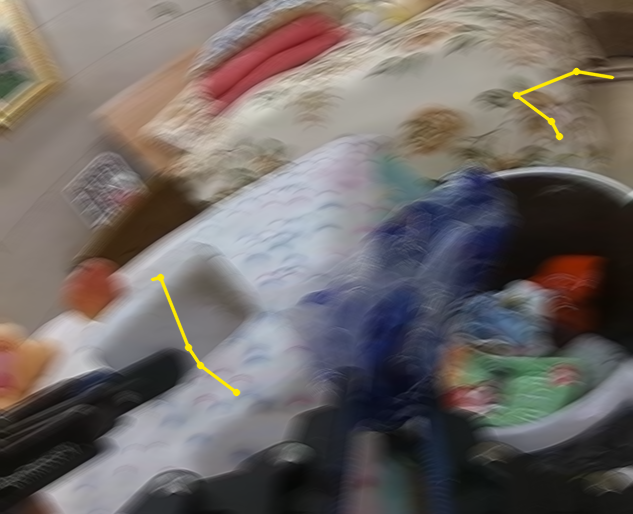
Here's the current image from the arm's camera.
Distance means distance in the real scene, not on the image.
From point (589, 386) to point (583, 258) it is 105 mm.
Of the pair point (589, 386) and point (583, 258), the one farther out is point (583, 258).
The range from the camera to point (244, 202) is 479 mm.
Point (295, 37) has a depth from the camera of 1292 mm.
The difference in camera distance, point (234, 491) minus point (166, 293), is -96 mm.
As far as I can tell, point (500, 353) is 226 mm from the camera.
